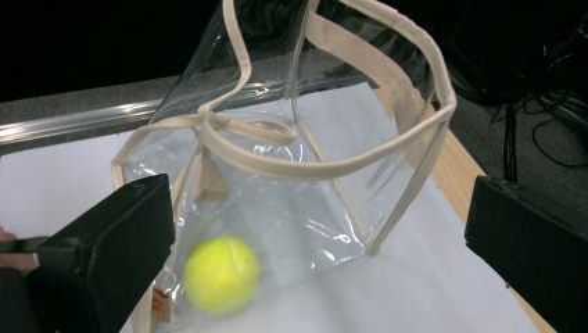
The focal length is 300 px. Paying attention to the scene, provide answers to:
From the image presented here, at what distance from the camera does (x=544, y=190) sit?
1.18 meters

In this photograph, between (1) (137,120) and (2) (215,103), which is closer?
(2) (215,103)

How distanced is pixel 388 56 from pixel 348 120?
0.542ft

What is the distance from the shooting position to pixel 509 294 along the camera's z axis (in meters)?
0.32

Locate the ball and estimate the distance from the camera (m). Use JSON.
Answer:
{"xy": [222, 274], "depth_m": 0.249}

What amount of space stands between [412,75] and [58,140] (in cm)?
135.0

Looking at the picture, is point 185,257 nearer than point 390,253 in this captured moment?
Yes

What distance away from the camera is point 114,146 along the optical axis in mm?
378

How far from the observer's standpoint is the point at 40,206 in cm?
32.9

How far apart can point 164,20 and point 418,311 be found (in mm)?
1189

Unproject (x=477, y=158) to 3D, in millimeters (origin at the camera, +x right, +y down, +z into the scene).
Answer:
(767, -30, 1247)

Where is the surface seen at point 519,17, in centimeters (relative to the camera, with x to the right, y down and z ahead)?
(89.2, -58.7, 118.1)

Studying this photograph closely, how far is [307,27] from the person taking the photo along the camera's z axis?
28.1 cm

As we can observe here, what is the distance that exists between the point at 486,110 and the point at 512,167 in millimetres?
330

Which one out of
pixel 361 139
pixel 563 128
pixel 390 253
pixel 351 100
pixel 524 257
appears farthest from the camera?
pixel 563 128

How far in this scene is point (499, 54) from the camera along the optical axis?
130.4 centimetres

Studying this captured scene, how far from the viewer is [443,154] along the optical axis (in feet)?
1.46

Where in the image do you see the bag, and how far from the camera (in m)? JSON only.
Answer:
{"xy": [298, 201], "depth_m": 0.361}

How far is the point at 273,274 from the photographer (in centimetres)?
31.2
